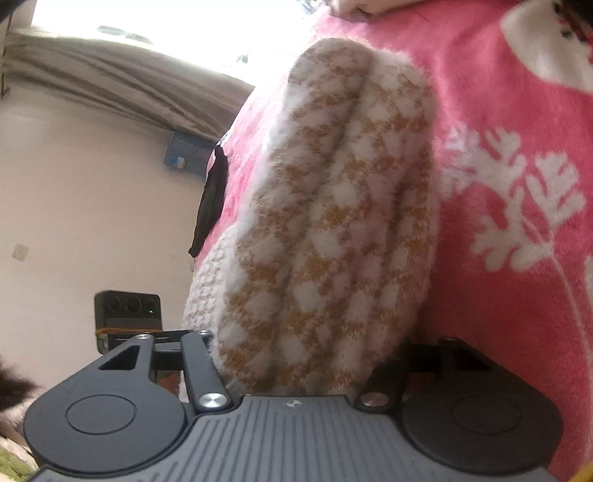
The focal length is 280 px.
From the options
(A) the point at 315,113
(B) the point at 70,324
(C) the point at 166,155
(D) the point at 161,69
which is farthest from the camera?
(C) the point at 166,155

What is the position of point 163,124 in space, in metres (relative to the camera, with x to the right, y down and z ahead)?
(-0.925, -0.913, 1.623)

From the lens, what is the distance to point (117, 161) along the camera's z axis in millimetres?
1493

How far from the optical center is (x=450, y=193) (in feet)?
0.47

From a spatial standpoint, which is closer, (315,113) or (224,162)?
(315,113)

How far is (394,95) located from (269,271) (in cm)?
6.0

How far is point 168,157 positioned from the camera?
1.66 metres

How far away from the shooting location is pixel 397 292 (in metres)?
0.07

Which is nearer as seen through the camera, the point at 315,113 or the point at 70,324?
the point at 315,113

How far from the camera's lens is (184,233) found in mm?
1611

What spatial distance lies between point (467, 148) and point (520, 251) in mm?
76

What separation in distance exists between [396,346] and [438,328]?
0.241 feet

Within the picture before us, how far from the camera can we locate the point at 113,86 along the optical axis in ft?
4.25

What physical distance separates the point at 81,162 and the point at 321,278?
1.97 meters

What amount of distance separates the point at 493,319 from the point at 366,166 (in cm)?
10.0

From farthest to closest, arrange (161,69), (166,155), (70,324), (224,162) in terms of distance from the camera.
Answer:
(166,155) > (161,69) > (70,324) > (224,162)

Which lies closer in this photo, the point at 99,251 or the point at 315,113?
the point at 315,113

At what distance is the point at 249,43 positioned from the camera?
1739 mm

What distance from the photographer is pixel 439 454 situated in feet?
0.12

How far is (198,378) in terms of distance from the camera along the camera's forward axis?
6.4cm

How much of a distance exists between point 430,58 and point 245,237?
245mm

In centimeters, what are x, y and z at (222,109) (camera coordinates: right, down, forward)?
(-49.7, -98.9, 165.3)

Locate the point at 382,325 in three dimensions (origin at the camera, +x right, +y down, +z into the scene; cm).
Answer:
(2.4, 2.0, 7.3)
